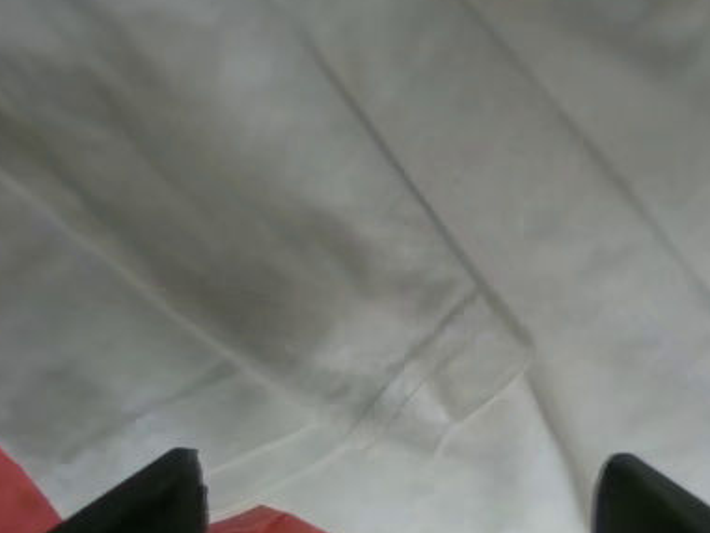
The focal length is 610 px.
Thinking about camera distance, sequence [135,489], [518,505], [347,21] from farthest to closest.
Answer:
[518,505] → [347,21] → [135,489]

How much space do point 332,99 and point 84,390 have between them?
95mm

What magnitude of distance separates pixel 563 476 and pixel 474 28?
0.374 ft

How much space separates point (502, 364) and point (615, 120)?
0.063 metres

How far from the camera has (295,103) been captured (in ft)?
0.454

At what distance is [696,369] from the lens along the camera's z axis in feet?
0.485

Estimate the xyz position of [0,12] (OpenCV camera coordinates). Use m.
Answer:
(-0.078, -0.057, 0.139)

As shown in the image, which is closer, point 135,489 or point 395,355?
point 135,489

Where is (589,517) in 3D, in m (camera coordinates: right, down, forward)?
(0.064, 0.068, 0.159)

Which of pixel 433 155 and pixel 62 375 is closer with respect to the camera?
pixel 433 155

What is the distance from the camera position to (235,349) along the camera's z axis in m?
0.148

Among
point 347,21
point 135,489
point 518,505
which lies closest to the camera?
point 135,489

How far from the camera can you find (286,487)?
0.156m

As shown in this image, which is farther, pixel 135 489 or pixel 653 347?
pixel 653 347

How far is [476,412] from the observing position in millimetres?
148

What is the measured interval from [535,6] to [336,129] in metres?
0.052

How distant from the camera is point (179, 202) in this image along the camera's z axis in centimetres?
14.4

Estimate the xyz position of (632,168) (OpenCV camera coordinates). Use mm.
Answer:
(65, -23, 137)

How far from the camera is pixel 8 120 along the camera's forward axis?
145 mm

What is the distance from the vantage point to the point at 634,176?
0.138m

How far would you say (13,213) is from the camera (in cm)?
15.3

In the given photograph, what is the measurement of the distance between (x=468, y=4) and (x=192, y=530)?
116mm

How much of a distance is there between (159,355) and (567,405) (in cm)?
10.2
